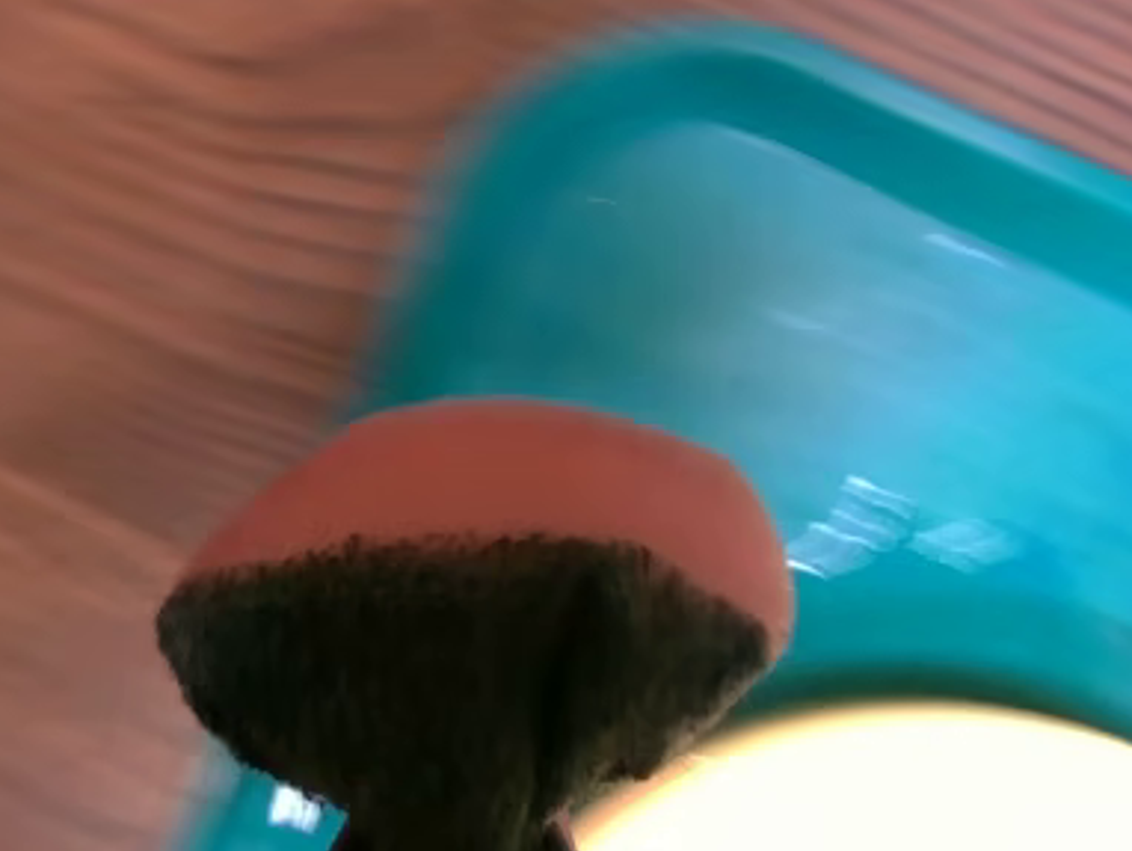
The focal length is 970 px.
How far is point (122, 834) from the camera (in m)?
0.232
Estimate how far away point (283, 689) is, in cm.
8.1
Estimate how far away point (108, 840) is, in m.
0.233
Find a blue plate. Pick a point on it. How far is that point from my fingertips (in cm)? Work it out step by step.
Where the fingertips would meet: pixel (440, 828), depth ~ 9.5 cm
Blue plate: pixel (1032, 383), depth ~ 18.2 cm
Forward = object depth - fingertip depth = 18.2 - 9.5 = 8.7 cm
Right of the fingertips ~ 11.2 cm
Down from the fingertips ~ -5.3 cm
Total distance = sqrt(forward**2 + right**2 + down**2) = sqrt(8.7**2 + 11.2**2 + (-5.3)**2) = 15.1 cm
